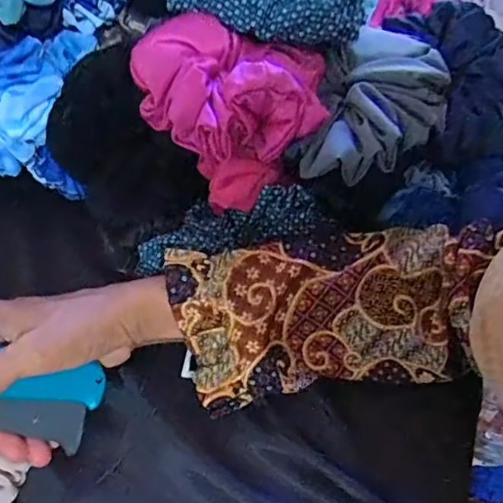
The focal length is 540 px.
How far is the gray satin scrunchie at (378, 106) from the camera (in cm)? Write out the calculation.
Endpoints: (415, 38), (349, 187)
Actual size ≈ 11.3 cm
Size in the image = √((415 - 349)² + (187 - 38)²) = 163 px
Distance from the camera = focal length × actual size / size in the image = 540 × 11.3 / 163 = 37.4 cm
